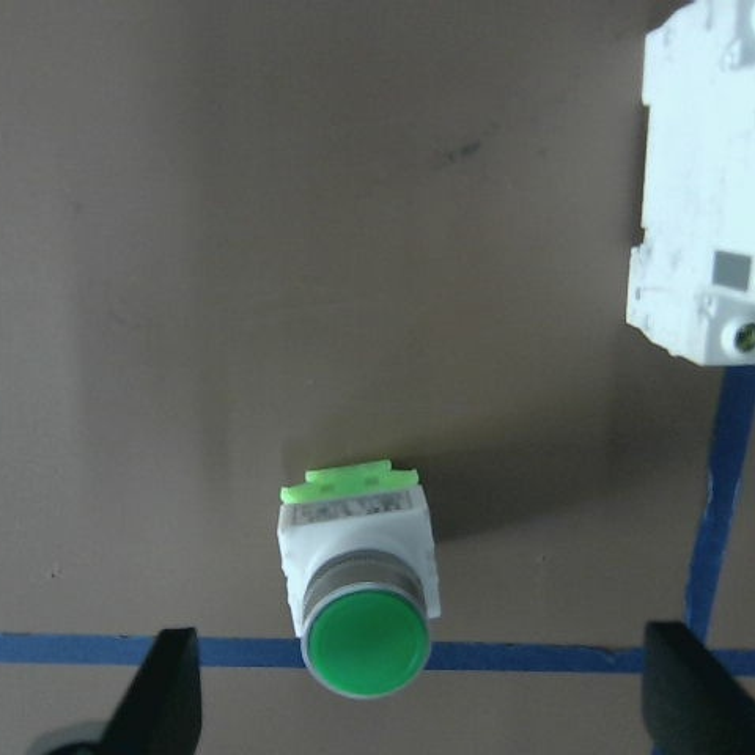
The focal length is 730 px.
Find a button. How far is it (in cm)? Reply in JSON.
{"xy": [357, 581], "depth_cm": 15.1}
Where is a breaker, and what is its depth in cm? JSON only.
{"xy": [751, 180], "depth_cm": 14.6}
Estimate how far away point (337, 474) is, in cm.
20.4
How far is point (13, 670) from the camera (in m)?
0.218
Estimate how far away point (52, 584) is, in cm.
21.2
